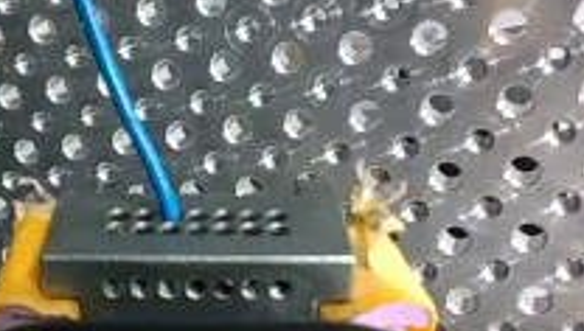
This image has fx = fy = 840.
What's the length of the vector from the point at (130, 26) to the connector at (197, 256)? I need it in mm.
158 millimeters.
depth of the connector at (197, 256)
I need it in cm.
11.5 centimeters.
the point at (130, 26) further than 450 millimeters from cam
Nope.
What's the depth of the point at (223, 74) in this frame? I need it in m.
0.256 meters.
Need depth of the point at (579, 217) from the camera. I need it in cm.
24.3 centimeters.
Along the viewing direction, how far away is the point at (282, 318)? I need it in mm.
120 millimeters.
